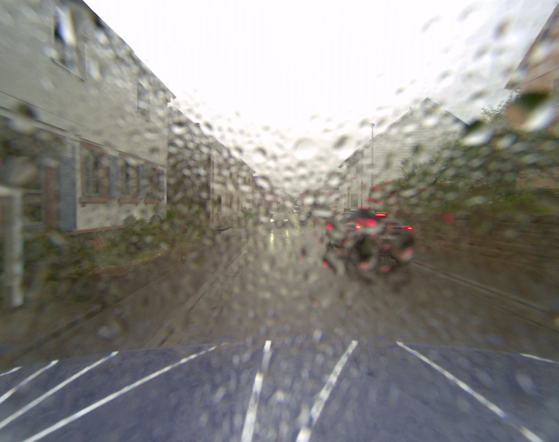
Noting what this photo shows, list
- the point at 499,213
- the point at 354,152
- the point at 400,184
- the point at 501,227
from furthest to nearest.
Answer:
the point at 354,152
the point at 400,184
the point at 499,213
the point at 501,227

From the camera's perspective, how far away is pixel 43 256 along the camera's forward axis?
524 cm

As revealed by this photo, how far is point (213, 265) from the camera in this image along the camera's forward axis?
25.3ft

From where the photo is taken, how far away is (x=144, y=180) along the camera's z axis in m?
9.90

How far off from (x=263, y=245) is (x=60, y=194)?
26.8ft

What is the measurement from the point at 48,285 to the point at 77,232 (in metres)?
2.57

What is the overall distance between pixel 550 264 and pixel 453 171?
5570mm

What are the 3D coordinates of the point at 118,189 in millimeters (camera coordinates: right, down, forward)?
(-5525, -1082, 8456)

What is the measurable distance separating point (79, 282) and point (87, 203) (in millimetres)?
3663

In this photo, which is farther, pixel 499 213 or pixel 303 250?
pixel 303 250

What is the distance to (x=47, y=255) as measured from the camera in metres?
5.16

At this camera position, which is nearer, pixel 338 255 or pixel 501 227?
pixel 501 227

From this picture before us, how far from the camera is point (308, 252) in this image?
1018cm

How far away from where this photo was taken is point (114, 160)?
802cm

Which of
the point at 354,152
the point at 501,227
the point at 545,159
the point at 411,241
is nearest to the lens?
the point at 411,241

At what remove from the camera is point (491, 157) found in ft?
29.2

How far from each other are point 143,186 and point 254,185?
2916 cm

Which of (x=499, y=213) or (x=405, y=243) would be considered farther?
(x=499, y=213)

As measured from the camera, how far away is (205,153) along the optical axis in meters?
17.9

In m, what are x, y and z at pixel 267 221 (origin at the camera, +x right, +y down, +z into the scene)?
(-1.77, 0.06, 34.04)

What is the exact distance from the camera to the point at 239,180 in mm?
27271

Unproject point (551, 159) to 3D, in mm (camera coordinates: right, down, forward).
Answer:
(9131, -2098, 8990)

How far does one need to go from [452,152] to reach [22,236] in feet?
45.4
